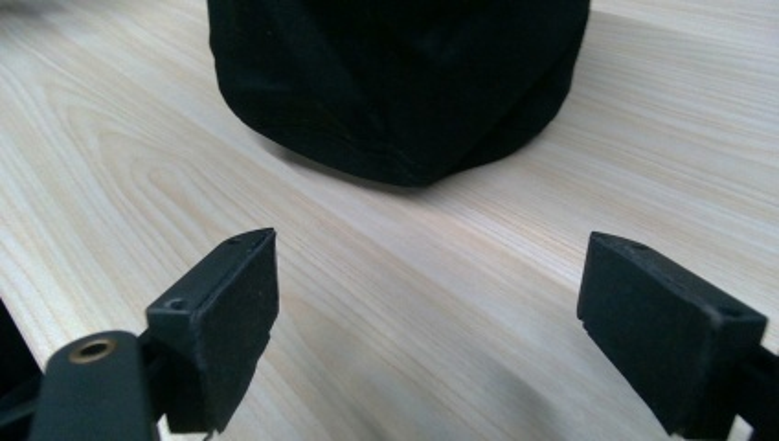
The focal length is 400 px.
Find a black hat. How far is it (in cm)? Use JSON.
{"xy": [405, 89], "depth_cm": 13.5}
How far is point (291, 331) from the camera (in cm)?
13.2
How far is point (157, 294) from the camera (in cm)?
14.4
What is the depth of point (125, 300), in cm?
14.3
